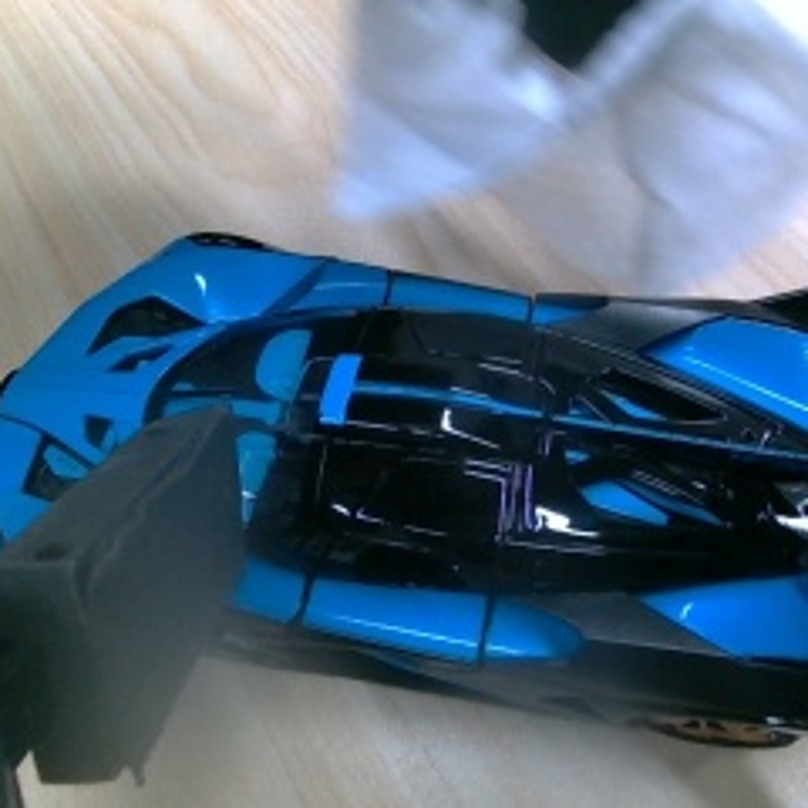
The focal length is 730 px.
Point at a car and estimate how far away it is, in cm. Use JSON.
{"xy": [530, 462], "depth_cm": 9.8}
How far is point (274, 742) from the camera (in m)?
0.110
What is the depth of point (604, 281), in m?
0.159
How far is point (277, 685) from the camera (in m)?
0.114
